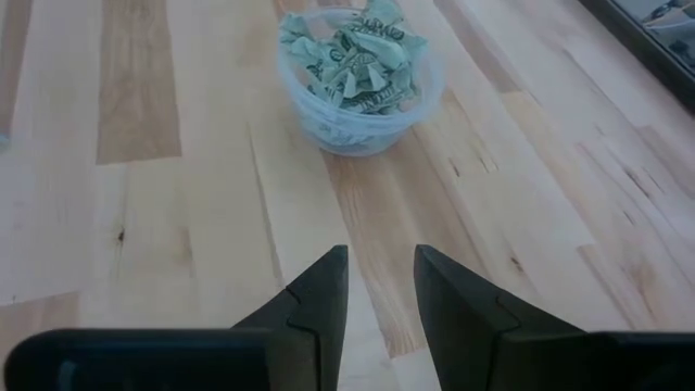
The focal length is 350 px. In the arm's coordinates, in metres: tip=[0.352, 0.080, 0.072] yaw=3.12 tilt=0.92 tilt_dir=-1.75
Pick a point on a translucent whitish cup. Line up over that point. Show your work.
Translucent whitish cup: at (353, 135)
Where the gripper would land: (334, 321)
Gap right in the picture ≈ 0.004 m
Gap up in the picture ≈ 0.098 m
Picture right, in the arm's axes = (cos(yaw), sin(yaw)) = (cos(3.12), sin(3.12)) = (-1.000, 0.022)
Picture up, in the arm's axes = (-sin(yaw), cos(yaw)) = (-0.022, -1.000)
Move = gap right × picture right + gap up × picture up = 0.004 × (-1.000, 0.022) + 0.098 × (-0.022, -1.000) = (-0.006, -0.098) m
Target = tip + move = (0.352, 0.080) + (-0.006, -0.098) = (0.346, -0.018) m
Length of the move = √((-0.006)² + (-0.098)²) = 0.098 m
Lined up to begin with (within 0.02 m)? 0.098 ≥ 0.02, so no
